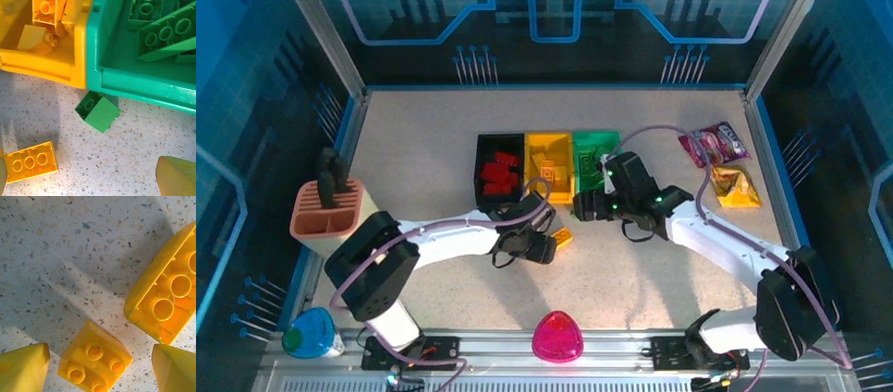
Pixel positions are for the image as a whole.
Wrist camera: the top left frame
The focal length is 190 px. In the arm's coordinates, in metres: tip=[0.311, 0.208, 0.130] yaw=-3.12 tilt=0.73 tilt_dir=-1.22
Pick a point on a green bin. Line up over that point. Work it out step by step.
Green bin: at (154, 85)
Going straight down, the gripper lands at: (111, 151)
Offset right in the picture ≈ 0.046 m
Offset up in the picture ≈ 0.057 m
Picture right, in the arm's axes = (cos(yaw), sin(yaw)) = (cos(-3.12), sin(-3.12)) = (-1.000, -0.022)
Picture up, in the arm's axes = (-sin(yaw), cos(yaw)) = (0.022, -1.000)
Move = offset right · picture right + offset up · picture up = 0.046 · (-1.000, -0.022) + 0.057 · (0.022, -1.000) = (-0.045, -0.058) m
New position = tip + move = (0.311, 0.208) + (-0.045, -0.058) = (0.266, 0.150) m
Distance to move = √((-0.045)² + (-0.058)²) = 0.073 m
Lined up already (within 0.02 m)? 0.073 ≥ 0.02, so no
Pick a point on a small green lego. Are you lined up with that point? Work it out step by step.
Small green lego: at (97, 111)
Going straight down, the gripper lands at: (111, 151)
Offset right in the picture ≈ -0.007 m
Offset up in the picture ≈ 0.039 m
Picture right, in the arm's axes = (cos(yaw), sin(yaw)) = (cos(-3.12), sin(-3.12)) = (-1.000, -0.022)
Picture up, in the arm's axes = (-sin(yaw), cos(yaw)) = (0.022, -1.000)
Move = offset right · picture right + offset up · picture up = -0.007 · (-1.000, -0.022) + 0.039 · (0.022, -1.000) = (0.008, -0.039) m
New position = tip + move = (0.311, 0.208) + (0.008, -0.039) = (0.319, 0.169) m
Distance to move = √(0.008² + (-0.039)²) = 0.040 m
Lined up (within 0.02 m)? 0.040 ≥ 0.02, so no
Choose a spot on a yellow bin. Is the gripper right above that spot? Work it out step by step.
Yellow bin: at (39, 60)
Going straight down, the gripper lands at: (111, 151)
Offset right in the picture ≈ -0.064 m
Offset up in the picture ≈ 0.093 m
Picture right, in the arm's axes = (cos(yaw), sin(yaw)) = (cos(-3.12), sin(-3.12)) = (-1.000, -0.022)
Picture up, in the arm's axes = (-sin(yaw), cos(yaw)) = (0.022, -1.000)
Move = offset right · picture right + offset up · picture up = -0.064 · (-1.000, -0.022) + 0.093 · (0.022, -1.000) = (0.066, -0.092) m
New position = tip + move = (0.311, 0.208) + (0.066, -0.092) = (0.377, 0.116) m
Distance to move = √(0.066² + (-0.092)²) = 0.113 m
Lined up (within 0.02 m)? 0.113 ≥ 0.02, so no
